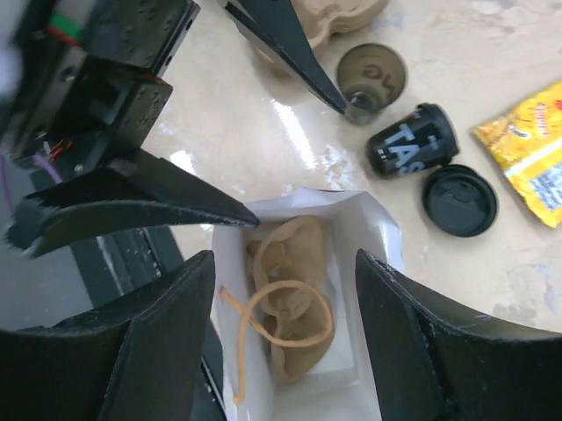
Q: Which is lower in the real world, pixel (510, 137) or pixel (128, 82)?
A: pixel (510, 137)
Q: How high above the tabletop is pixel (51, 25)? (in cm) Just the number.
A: 42.1
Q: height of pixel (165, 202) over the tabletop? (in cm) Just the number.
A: 35.9
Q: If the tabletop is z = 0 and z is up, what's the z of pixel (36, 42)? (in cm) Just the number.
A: 42.0
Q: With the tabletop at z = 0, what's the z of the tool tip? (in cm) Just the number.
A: 35.5
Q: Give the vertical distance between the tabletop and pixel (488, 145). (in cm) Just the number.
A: 1.8
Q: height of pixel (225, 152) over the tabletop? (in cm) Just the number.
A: 0.0
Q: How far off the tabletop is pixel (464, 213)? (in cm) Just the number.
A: 2.2
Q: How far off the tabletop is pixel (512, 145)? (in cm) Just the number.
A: 2.3
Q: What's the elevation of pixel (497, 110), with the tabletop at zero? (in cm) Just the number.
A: 0.0
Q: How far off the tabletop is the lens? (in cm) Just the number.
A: 50.5
